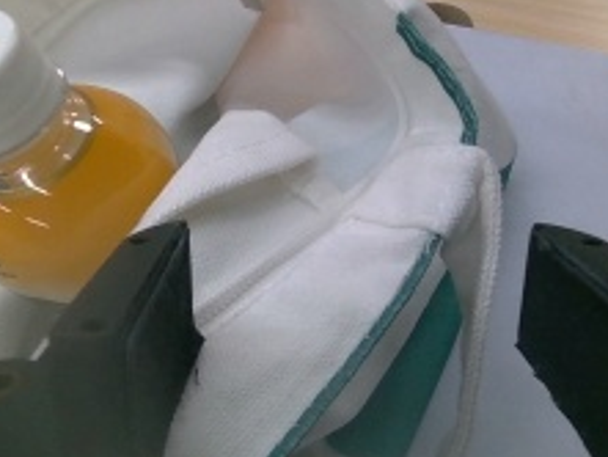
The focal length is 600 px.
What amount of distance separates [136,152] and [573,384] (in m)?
0.104

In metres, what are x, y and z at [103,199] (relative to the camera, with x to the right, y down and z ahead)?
(-0.047, -0.007, 0.141)

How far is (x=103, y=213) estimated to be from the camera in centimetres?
14.2

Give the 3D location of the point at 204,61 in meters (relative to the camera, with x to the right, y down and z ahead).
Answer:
(-0.034, -0.058, 0.208)

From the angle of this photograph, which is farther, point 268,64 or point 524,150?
point 524,150

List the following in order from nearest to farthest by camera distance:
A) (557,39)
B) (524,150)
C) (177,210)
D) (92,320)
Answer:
(92,320) → (177,210) → (524,150) → (557,39)

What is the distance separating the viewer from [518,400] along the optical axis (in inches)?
8.94

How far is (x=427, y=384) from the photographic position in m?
0.223

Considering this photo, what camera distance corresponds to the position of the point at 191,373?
0.095m

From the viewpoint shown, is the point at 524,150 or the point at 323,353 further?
the point at 524,150

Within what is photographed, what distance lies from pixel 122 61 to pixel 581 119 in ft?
0.701

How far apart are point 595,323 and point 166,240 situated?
63mm

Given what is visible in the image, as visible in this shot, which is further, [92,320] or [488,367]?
[488,367]

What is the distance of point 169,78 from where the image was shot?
0.684 feet

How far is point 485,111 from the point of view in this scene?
0.246m

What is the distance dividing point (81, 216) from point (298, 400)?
0.077 meters

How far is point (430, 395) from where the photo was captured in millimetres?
227

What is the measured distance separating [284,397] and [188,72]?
0.482 feet

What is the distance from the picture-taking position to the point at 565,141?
28.4cm

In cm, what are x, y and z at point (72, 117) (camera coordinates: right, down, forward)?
(-5.3, -2.6, 13.7)

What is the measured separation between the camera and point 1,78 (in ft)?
0.393

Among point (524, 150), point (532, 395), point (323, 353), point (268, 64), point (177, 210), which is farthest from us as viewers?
point (524, 150)

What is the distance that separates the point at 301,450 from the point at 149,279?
0.486 feet
